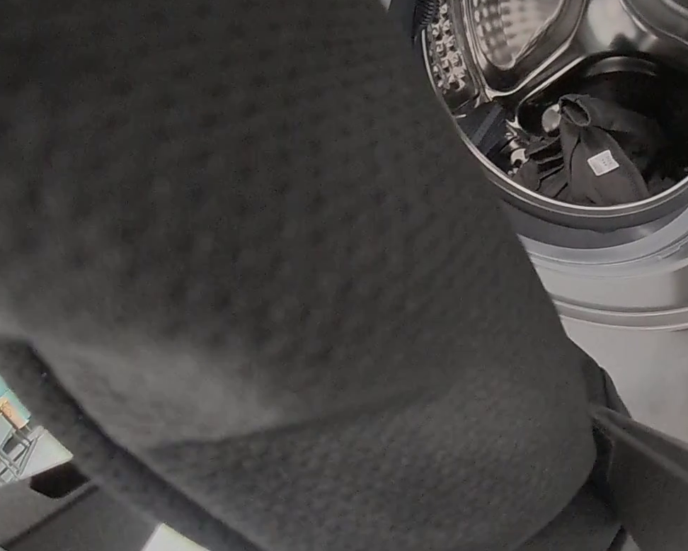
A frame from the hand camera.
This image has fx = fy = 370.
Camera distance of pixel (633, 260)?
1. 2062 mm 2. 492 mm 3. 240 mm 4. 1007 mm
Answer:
3
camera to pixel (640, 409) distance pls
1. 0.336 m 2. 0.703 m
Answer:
1
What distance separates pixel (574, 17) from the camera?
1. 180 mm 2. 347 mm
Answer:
2
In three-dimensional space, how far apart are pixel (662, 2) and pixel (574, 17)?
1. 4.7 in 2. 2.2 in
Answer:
1
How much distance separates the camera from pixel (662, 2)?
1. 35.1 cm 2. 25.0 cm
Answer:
2
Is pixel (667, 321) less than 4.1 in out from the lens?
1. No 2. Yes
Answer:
1
